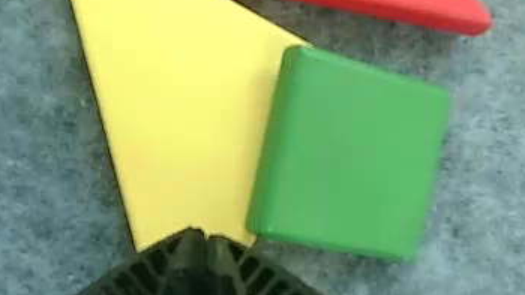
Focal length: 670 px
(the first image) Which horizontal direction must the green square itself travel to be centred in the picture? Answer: Left.
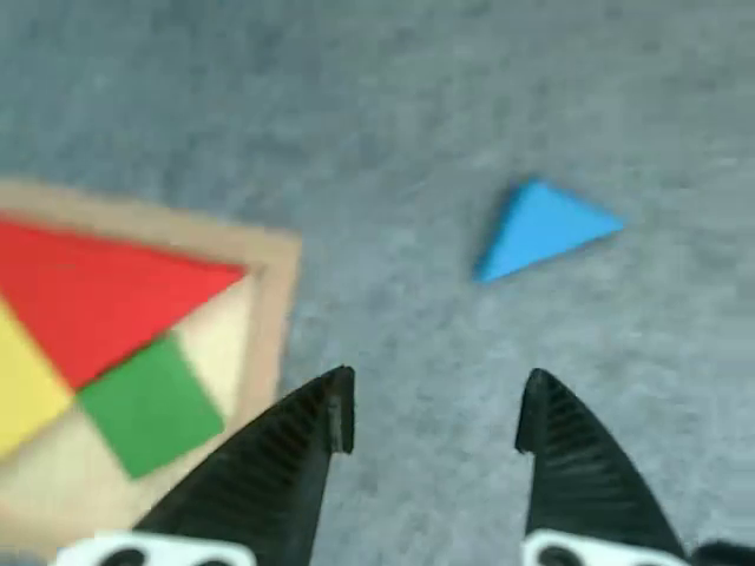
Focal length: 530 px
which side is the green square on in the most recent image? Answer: Left.
